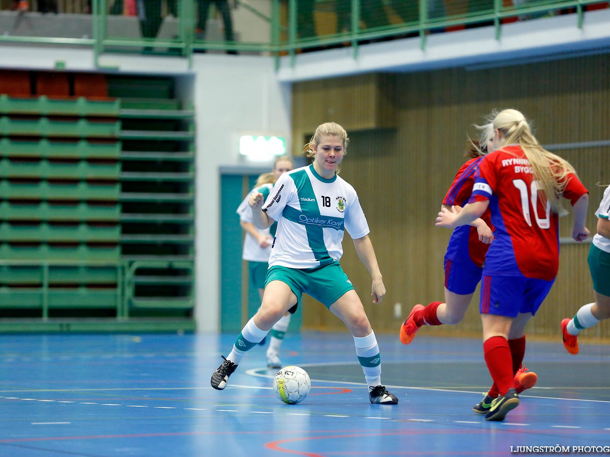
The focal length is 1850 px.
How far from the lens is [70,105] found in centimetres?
3425

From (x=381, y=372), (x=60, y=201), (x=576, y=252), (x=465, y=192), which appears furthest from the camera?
(x=60, y=201)

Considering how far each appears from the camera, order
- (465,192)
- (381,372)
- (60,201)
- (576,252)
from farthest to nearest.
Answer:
(60,201), (576,252), (381,372), (465,192)

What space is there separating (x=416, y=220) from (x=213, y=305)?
4434 mm

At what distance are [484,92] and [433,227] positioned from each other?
2.70m

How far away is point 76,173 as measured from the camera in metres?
34.2

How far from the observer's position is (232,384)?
15.8 meters

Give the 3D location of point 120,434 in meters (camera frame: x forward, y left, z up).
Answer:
(9.84, 0.98, -1.10)

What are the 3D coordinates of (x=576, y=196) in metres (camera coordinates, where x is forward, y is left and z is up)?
(11.24, -1.65, 0.19)

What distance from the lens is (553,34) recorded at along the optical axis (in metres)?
27.6

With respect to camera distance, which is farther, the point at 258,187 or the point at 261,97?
the point at 261,97

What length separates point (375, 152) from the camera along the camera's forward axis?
34.7 metres

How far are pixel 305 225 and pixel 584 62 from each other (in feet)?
54.1

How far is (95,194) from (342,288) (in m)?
21.8

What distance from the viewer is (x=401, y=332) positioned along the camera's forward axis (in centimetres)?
1434

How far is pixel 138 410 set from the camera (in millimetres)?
12038

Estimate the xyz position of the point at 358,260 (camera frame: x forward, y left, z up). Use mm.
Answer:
(35220, -1028, -605)

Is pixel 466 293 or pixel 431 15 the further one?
pixel 431 15

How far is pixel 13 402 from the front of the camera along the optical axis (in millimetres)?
13092

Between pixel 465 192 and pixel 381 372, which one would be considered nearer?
pixel 465 192

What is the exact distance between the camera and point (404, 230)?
1332 inches

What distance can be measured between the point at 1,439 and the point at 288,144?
1044 inches

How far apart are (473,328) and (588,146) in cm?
478
